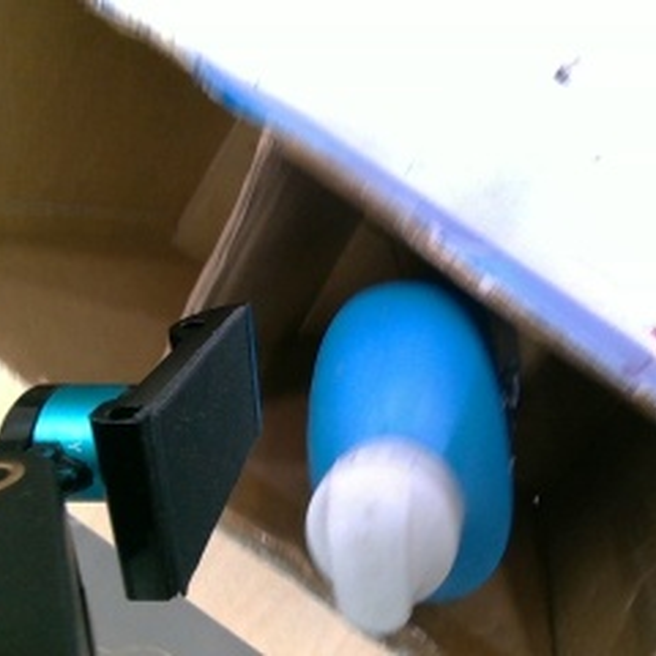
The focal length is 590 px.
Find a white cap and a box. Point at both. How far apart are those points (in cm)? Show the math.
White cap: at (384, 520), depth ≈ 11.7 cm
Box: at (88, 209), depth ≈ 24.8 cm
Difference across the image ≈ 15.7 cm
Depth difference = 24.8 - 11.7 = 13.1 cm
Straight-line distance = √(difference across the image² + depth difference²) = √(15.7² + 13.1²) = 20.4 cm
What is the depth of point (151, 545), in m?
0.072
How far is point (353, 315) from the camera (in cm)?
16.2
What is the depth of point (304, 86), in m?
0.307
